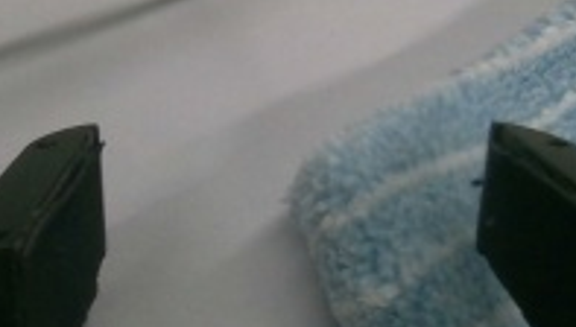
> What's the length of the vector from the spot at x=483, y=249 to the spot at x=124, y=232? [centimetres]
6.5 centimetres
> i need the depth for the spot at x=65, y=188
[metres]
0.078 metres
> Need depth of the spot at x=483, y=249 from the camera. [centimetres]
10.3 centimetres
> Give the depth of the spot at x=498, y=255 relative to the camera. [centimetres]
9.9 centimetres
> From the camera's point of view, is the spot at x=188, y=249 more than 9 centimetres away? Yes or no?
Yes
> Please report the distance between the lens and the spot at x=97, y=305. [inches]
4.6 inches
